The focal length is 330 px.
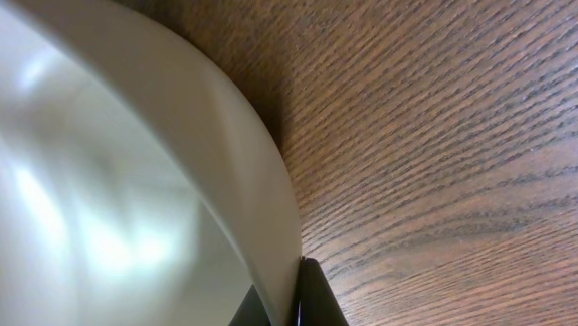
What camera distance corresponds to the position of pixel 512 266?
113mm

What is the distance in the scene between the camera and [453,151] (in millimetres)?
102

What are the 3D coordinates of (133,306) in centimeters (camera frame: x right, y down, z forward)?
(-7.1, 6.6, 14.8)

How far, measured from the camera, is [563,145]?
0.300 feet

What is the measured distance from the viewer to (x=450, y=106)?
0.096 meters

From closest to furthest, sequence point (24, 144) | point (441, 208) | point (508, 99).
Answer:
point (508, 99) < point (441, 208) < point (24, 144)

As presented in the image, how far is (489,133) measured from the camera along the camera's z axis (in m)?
0.096

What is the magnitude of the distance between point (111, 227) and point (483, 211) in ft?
0.504

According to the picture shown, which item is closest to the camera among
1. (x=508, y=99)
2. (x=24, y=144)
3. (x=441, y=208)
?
(x=508, y=99)

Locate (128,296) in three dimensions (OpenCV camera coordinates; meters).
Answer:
(-0.075, 0.062, 0.150)

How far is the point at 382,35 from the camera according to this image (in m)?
0.093

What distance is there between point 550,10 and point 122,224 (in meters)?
0.171

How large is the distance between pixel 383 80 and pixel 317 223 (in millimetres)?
61

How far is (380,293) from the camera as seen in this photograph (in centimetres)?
13.6

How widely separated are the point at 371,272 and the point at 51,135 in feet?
0.477

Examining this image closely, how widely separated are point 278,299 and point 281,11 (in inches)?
3.16

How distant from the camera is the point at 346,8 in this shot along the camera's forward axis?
93 millimetres

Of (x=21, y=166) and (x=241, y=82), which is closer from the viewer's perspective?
(x=241, y=82)

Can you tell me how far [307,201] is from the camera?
5.02 inches

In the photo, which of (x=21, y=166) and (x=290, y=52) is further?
(x=21, y=166)

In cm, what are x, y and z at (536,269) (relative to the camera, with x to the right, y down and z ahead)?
(8.3, 3.5, 11.1)

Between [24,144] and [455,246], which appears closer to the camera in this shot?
[455,246]

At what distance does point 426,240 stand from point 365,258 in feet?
0.081
